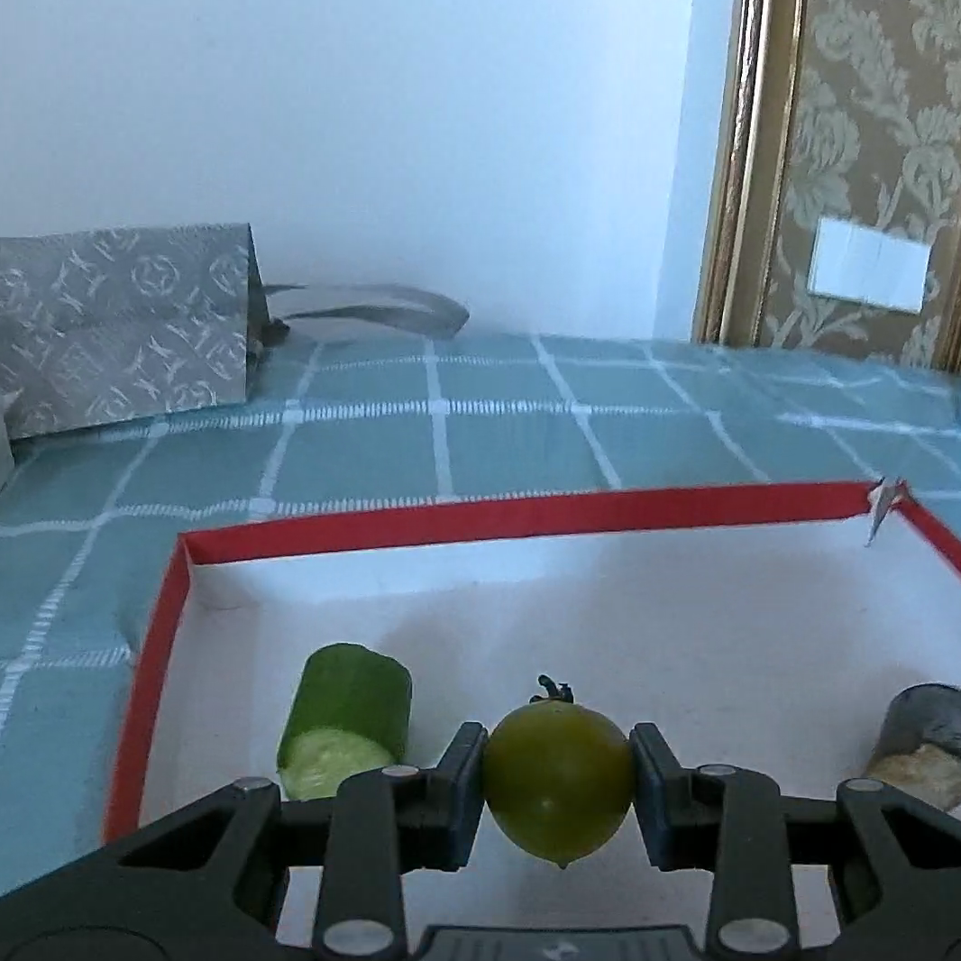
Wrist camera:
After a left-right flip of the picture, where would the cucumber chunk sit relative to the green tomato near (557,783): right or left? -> right
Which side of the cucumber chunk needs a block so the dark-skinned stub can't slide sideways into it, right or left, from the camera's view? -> right
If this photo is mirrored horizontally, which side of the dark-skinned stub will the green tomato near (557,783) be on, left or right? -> right
